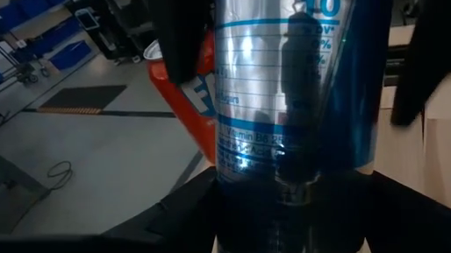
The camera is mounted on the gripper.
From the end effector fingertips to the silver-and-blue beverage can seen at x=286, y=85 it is 0.05m.
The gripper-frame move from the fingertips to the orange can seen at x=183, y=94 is 0.07m left, 0.01m up and 0.12m forward.
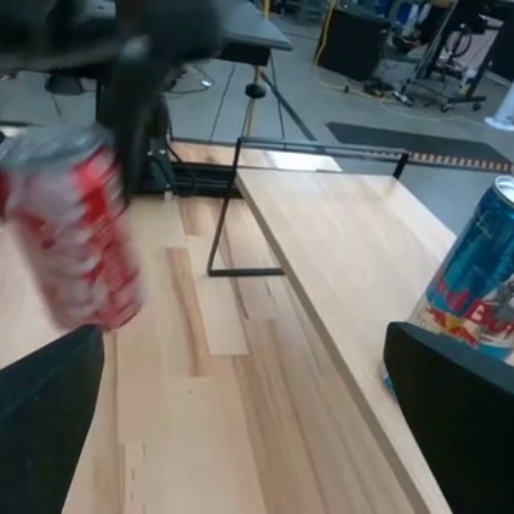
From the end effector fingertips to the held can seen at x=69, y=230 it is 0.15m.
